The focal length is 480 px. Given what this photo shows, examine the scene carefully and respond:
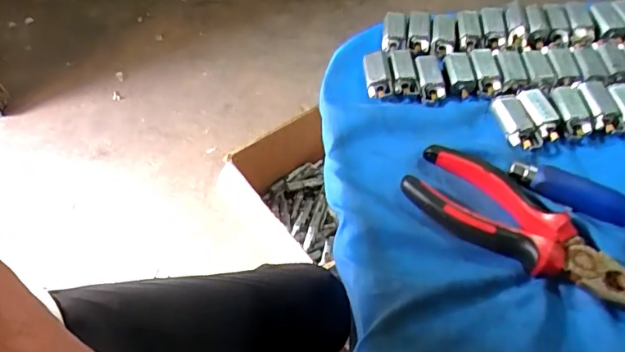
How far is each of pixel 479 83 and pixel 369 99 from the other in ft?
0.28

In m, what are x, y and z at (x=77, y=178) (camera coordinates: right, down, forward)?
(-0.581, 0.006, 1.135)

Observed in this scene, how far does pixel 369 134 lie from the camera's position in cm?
36.4

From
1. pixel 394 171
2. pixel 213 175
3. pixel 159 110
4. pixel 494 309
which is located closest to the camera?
pixel 494 309

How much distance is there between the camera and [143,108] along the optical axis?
1227mm

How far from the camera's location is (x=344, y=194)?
335 mm

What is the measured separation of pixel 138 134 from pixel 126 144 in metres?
0.04

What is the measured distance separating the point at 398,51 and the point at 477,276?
0.642 ft

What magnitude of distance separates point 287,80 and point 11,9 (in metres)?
0.94

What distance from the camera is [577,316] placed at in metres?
0.29

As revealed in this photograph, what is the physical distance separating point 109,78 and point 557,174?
49.02 inches

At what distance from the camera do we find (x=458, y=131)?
37.1 cm

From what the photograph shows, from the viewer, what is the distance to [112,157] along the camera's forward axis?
1.14 meters

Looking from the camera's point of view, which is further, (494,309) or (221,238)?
(221,238)

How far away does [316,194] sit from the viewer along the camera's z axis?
1.06 meters

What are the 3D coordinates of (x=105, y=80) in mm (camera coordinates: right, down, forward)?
(-587, -271, 1312)

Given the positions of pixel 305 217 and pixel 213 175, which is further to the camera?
pixel 213 175

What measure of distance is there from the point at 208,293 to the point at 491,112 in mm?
294

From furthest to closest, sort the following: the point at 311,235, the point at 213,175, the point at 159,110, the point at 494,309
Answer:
the point at 159,110 > the point at 213,175 > the point at 311,235 > the point at 494,309

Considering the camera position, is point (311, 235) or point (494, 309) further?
point (311, 235)

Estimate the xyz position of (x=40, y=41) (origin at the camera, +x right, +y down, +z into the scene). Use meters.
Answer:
(-0.812, -0.401, 1.375)

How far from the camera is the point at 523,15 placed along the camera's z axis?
422mm

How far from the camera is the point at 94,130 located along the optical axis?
119.0 centimetres
